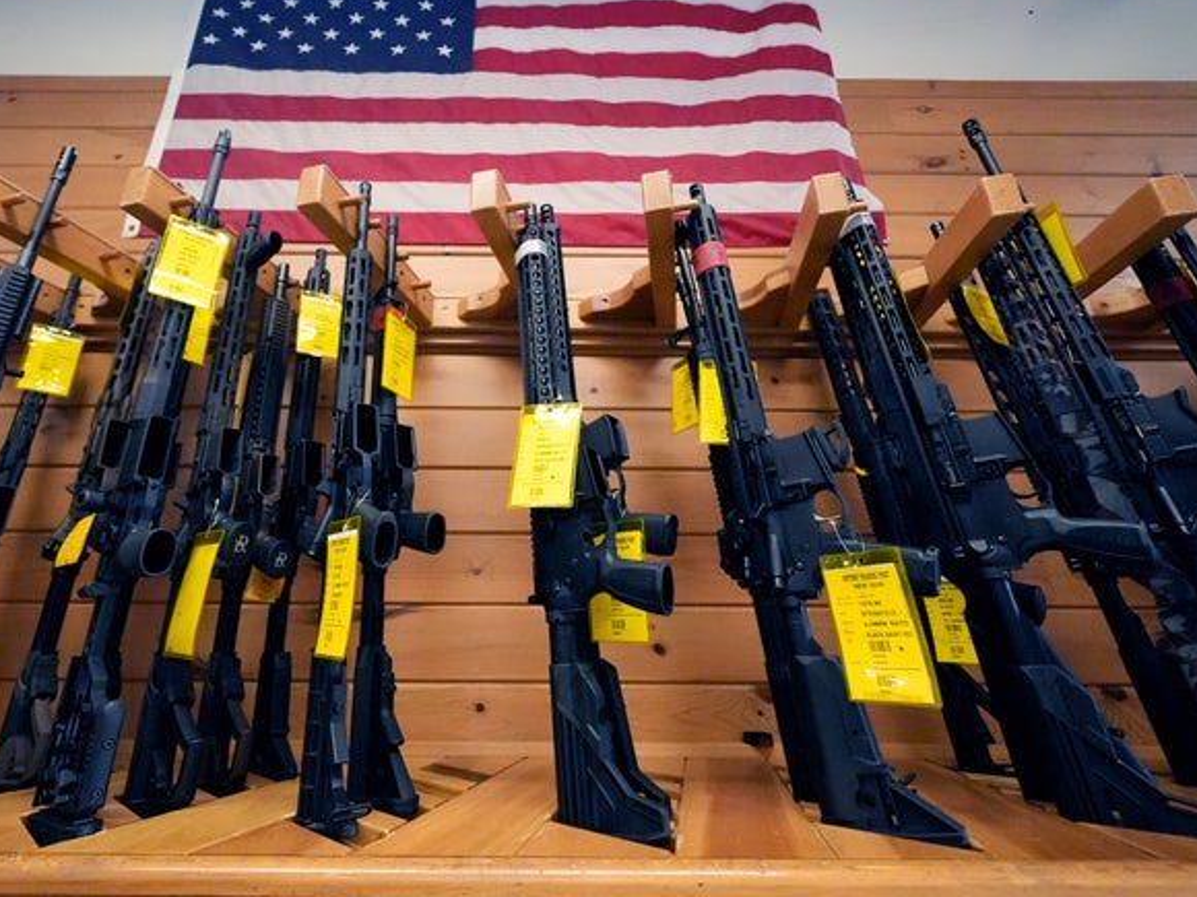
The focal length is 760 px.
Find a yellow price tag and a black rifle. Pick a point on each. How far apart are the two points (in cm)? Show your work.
Yellow price tag: pixel (880, 627), depth ~ 65.6 cm
Black rifle: pixel (118, 570), depth ~ 80.9 cm
Offset across the image ~ 73.7 cm
Depth offset = 80.9 - 65.6 = 15.3 cm
Straight-line distance = sqrt(offset across the image**2 + depth offset**2) = sqrt(73.7**2 + 15.3**2) = 75.3 cm
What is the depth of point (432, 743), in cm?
99.6
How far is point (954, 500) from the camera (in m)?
0.844
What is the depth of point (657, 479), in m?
1.141
